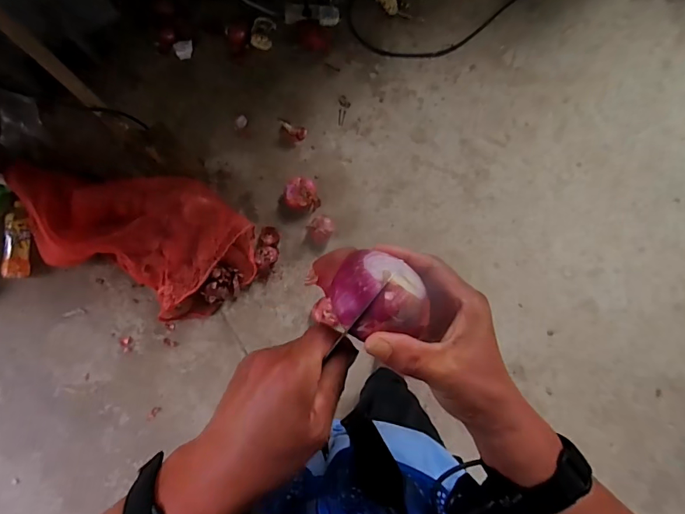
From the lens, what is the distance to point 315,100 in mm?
1319

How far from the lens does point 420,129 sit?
1341mm

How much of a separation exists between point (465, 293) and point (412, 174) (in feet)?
3.478

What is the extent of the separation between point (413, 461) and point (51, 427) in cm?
120.5

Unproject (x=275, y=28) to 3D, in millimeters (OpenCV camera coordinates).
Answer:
(-213, -720, 1266)

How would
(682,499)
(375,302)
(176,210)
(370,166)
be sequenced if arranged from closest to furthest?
(375,302) < (176,210) < (370,166) < (682,499)

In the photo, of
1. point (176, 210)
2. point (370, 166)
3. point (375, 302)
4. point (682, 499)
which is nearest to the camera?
point (375, 302)

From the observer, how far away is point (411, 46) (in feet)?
4.416

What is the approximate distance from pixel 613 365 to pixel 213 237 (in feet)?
4.380

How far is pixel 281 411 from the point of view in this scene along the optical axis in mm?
273

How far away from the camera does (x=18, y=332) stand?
122.4 centimetres

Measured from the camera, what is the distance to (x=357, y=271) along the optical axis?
0.952 feet

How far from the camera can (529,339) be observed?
1.404 m

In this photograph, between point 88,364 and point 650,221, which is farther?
point 650,221

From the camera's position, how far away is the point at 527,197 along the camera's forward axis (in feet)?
4.539

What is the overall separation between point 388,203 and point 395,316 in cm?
106.8

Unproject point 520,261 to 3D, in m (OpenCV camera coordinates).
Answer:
(0.564, 0.010, 1.381)

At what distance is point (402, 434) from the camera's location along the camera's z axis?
21.72 inches

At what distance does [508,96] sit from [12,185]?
1.505 meters

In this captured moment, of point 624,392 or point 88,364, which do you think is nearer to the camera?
point 88,364

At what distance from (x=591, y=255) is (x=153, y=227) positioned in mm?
1387

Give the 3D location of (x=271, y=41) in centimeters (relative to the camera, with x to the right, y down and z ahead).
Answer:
(-22.8, -68.4, 127.9)

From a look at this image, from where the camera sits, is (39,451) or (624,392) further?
(624,392)
